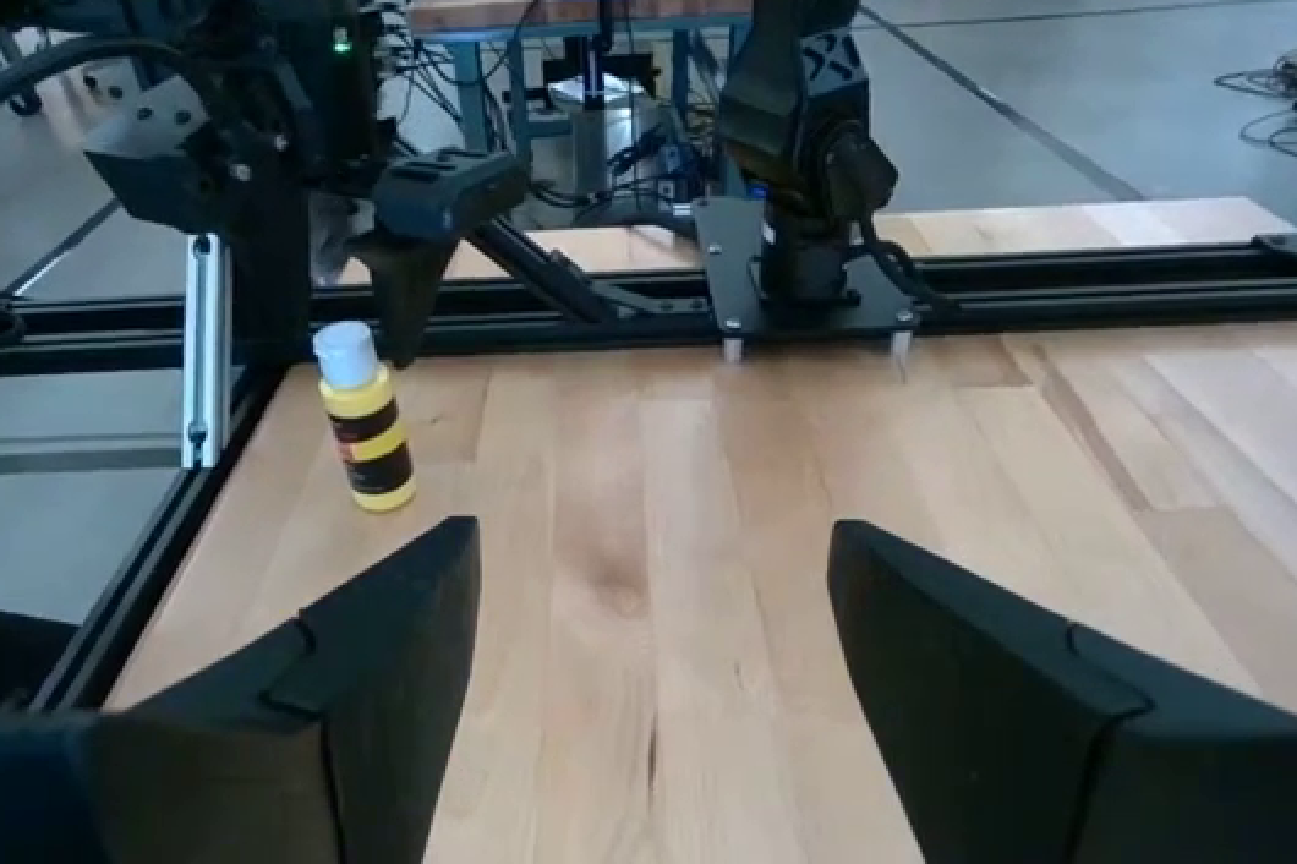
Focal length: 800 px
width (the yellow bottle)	1.2in
